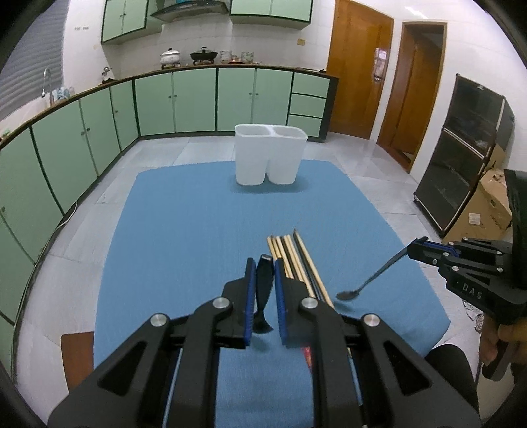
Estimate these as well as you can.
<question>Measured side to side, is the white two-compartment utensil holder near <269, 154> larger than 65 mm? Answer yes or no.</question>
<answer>yes</answer>
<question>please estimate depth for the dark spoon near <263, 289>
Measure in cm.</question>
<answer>about 11.7 cm</answer>
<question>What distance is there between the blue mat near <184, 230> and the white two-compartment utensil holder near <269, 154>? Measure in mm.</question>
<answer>about 229 mm</answer>
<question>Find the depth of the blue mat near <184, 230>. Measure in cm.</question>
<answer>about 33.6 cm</answer>
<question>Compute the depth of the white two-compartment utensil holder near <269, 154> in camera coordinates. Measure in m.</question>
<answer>about 0.412 m</answer>
